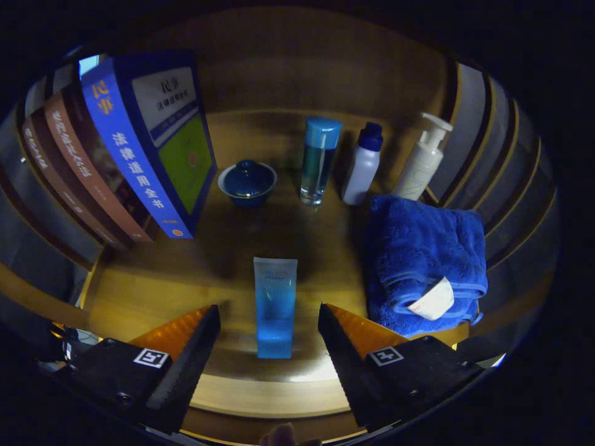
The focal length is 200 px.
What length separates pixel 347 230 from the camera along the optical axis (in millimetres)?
272

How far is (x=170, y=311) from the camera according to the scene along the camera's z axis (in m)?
0.172

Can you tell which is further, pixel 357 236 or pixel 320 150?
pixel 357 236

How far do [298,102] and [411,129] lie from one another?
197mm

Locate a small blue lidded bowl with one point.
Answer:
(247, 182)

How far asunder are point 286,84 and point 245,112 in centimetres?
7.7

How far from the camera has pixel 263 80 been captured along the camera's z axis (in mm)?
207

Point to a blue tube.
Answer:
[275, 308]

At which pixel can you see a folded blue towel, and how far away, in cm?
[423, 257], 16.1 cm

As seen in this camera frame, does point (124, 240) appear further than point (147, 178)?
Yes

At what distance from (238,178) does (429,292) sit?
0.254 m

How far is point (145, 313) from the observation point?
16.3 cm

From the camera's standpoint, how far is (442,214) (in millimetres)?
210

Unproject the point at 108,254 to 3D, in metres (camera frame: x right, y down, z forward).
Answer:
(-0.270, 0.049, 0.194)

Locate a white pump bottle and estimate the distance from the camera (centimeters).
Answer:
(423, 157), 22.1 centimeters

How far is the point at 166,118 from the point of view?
142mm

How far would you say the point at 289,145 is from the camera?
0.308 metres

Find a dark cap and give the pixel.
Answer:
[370,137]

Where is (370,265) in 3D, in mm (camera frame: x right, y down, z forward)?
(83, 53, 212)

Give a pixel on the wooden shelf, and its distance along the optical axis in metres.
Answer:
(160, 292), 0.185 metres

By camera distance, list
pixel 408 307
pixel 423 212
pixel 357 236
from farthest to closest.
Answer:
pixel 357 236
pixel 423 212
pixel 408 307

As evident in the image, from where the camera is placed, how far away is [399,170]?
1.150ft

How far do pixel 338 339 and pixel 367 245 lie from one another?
156 mm
